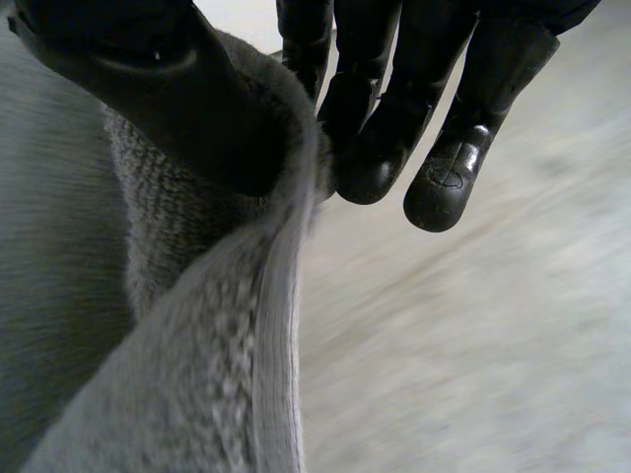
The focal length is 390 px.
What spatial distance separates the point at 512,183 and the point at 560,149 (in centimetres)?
13.9

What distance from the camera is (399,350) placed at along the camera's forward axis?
1.822 feet

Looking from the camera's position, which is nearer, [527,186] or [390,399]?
[390,399]

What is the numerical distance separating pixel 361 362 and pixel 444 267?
7.98 inches

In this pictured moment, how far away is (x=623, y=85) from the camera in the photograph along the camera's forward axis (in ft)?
2.69

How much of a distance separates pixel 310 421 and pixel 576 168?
2.131 ft

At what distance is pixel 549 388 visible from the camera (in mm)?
531

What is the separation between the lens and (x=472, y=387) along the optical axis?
0.53 meters

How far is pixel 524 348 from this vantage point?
55.8cm

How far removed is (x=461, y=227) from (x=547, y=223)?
0.15m

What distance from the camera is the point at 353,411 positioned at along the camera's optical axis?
1.695 ft

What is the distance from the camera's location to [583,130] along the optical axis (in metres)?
0.76

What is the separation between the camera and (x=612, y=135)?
0.75 metres

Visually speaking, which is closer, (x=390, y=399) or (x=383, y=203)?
(x=390, y=399)

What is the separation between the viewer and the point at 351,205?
673mm

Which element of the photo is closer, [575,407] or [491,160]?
[575,407]

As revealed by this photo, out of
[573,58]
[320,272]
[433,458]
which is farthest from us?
[573,58]

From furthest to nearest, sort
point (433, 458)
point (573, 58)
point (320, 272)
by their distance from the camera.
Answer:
point (573, 58) > point (320, 272) > point (433, 458)

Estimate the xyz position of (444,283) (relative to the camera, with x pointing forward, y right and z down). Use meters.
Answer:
(0.605, 0.206, 0.078)

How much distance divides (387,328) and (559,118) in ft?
1.88

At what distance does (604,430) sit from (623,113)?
2.044 feet

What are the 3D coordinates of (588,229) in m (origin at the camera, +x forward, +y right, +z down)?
(0.652, 0.468, -0.007)

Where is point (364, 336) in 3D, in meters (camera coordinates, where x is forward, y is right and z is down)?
(0.565, 0.076, 0.150)
